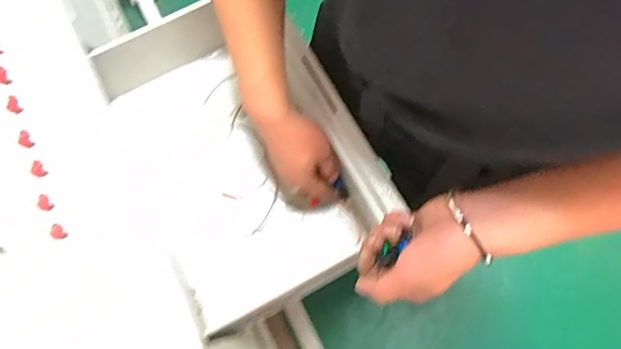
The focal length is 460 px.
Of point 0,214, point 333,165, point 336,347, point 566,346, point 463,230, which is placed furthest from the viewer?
point 566,346

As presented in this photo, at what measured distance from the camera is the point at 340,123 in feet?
1.723

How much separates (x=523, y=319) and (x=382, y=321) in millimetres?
483

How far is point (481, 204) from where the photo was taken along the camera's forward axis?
0.376 meters

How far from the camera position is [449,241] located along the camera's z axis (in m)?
0.367

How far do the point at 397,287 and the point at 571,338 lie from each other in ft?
4.613

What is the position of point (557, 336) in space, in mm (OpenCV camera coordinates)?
(811, 533, 1475)

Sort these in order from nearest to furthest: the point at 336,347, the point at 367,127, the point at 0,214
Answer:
the point at 0,214 → the point at 367,127 → the point at 336,347

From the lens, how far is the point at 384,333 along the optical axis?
1408 millimetres

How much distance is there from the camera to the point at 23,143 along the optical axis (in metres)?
0.447

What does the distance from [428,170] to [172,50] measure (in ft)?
1.318

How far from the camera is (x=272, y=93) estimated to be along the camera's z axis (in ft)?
1.538

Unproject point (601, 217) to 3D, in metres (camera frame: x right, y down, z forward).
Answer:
(0.228, 0.034, 0.345)

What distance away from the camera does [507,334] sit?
1474 millimetres

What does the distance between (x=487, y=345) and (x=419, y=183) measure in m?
1.155

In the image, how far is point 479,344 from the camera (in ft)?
4.815

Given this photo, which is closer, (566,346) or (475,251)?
(475,251)

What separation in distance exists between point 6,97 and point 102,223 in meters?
0.156

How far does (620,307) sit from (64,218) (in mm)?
1665

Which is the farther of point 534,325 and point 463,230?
point 534,325

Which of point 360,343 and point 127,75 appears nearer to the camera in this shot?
point 127,75

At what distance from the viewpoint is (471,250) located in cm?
36.5

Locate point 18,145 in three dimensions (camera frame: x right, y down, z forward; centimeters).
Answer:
(-27.4, -2.8, 44.7)
